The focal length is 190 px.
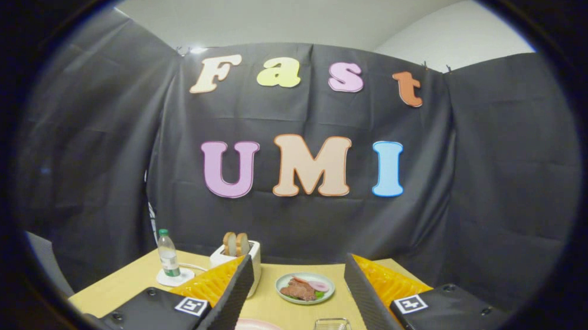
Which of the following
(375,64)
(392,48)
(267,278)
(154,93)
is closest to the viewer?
(267,278)

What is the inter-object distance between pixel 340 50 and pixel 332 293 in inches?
53.08

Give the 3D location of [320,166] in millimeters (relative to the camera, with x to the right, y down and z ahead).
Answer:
(118, 7, 866)

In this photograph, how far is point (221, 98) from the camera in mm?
904

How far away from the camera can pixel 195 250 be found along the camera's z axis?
32.09 inches

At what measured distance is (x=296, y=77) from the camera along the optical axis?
35.80 inches

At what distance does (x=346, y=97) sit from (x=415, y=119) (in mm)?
416

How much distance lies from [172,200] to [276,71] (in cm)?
93.8

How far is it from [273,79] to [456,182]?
1170mm

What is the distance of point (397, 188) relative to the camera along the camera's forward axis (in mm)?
852

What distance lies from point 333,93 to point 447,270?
4.136 ft

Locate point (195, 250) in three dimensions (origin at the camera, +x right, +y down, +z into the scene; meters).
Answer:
(-0.523, 0.491, 0.815)

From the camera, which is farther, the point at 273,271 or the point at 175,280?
the point at 273,271

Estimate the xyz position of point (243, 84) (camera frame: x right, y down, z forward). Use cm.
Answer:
(-26.6, -49.0, 91.2)

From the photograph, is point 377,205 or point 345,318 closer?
point 345,318

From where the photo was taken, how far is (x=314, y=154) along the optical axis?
2.863ft

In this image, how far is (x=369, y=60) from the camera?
93.4 centimetres

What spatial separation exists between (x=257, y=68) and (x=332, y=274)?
3.929ft

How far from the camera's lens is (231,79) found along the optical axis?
91.7 centimetres

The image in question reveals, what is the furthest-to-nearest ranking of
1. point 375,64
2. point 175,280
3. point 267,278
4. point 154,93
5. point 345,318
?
point 375,64, point 154,93, point 267,278, point 175,280, point 345,318

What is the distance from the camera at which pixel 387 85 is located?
35.80 inches

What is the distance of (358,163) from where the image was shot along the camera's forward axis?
0.870m

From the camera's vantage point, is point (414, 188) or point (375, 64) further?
point (375, 64)
